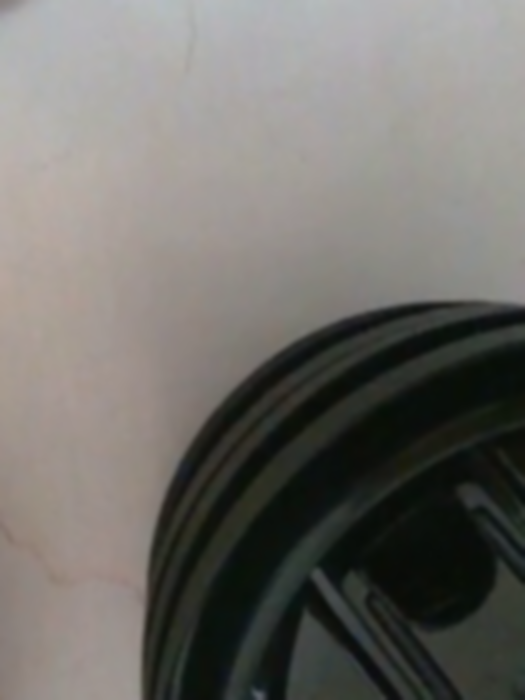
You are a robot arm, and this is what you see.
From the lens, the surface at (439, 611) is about 121 mm away.
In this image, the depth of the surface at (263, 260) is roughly 182 mm.
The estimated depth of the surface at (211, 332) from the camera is 182 mm.
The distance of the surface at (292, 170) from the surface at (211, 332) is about 32 mm.
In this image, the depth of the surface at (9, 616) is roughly 180 mm.
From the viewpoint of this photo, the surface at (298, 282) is 183 mm away.
